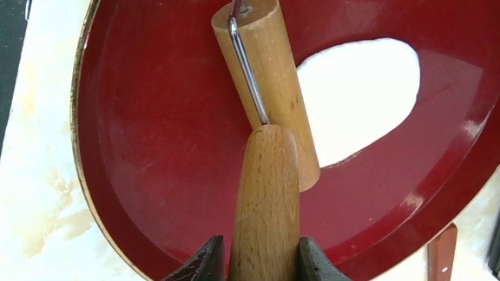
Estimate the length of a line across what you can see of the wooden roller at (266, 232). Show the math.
Actual size ≈ 2.4 cm
Edges: (233, 231), (298, 234)
Size in pixels = √((298 − 233)² + (234 − 231)²) = 65 px
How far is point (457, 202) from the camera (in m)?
0.313
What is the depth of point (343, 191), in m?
0.287
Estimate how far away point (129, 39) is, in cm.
16.6
